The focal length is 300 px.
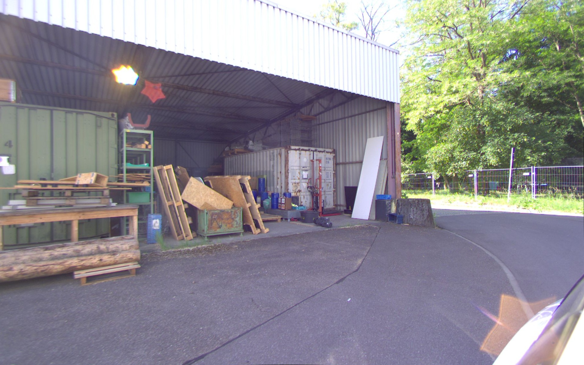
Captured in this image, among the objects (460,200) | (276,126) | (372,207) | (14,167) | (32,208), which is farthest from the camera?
(460,200)

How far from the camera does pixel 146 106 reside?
1372cm

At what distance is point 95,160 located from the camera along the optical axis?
6.95 meters

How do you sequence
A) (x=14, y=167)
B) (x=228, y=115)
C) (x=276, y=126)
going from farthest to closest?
(x=228, y=115) → (x=276, y=126) → (x=14, y=167)

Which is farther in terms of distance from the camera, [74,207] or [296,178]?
[296,178]

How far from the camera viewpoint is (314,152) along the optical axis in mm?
11777

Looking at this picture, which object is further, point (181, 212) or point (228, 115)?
point (228, 115)

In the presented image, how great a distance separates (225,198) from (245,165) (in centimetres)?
632

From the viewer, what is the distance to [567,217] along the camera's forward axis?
10281 mm

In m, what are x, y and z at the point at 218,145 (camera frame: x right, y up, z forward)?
(-5.01, 2.33, 21.63)

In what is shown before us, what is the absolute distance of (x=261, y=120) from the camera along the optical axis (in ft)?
55.7

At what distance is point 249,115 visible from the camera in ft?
54.0

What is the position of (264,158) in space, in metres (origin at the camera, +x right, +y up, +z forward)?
(-0.98, 0.84, 12.65)

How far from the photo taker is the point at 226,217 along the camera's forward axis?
716 centimetres

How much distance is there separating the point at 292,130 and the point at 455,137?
11.9 meters

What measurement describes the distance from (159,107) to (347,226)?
10.4 meters

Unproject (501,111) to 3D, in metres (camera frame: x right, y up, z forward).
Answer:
(12.44, 3.80, 17.59)

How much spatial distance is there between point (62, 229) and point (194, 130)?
511 inches

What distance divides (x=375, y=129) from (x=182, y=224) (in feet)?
25.2

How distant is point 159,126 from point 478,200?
19.0m

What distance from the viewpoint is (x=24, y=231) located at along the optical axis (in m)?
6.22

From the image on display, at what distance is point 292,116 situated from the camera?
13716mm

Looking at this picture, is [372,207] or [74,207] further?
[372,207]
